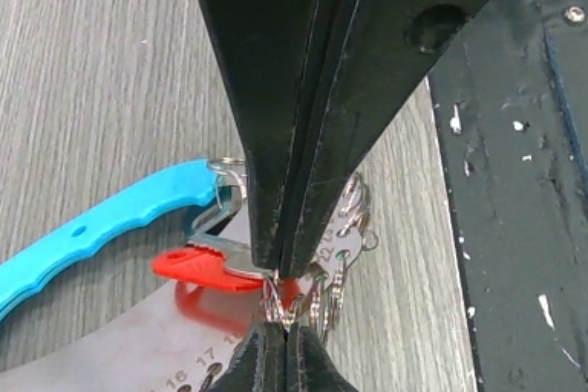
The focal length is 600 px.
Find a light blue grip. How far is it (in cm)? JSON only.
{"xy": [186, 184], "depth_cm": 23.5}
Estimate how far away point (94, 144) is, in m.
0.261
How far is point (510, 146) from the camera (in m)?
0.267
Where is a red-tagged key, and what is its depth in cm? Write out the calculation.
Location: (199, 267)
Endpoints: (203, 286), (212, 249)
Apparent size = √((212 − 203)² + (286 − 249)²) = 38 px
Real size ≈ 1.1 cm
Distance = focal length × real size / apparent size = 600 × 1.1 / 38 = 17.4 cm
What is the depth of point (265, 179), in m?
0.119
